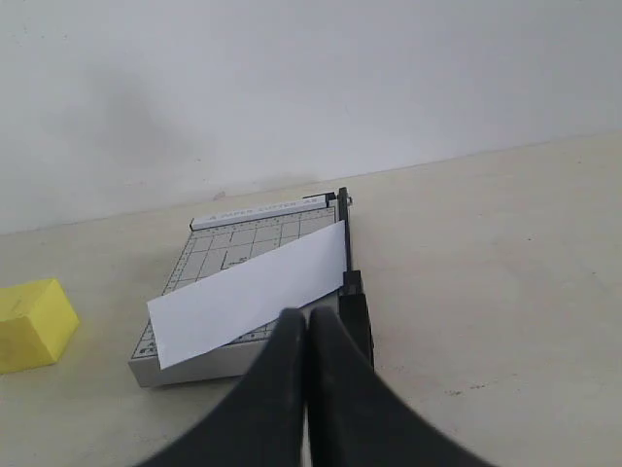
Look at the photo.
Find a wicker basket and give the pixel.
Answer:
Can't see any wicker basket
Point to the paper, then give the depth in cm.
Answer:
column 248, row 293, 42.9 cm
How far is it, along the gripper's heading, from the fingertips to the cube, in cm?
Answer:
28.4 cm
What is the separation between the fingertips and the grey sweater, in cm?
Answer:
Not in the image
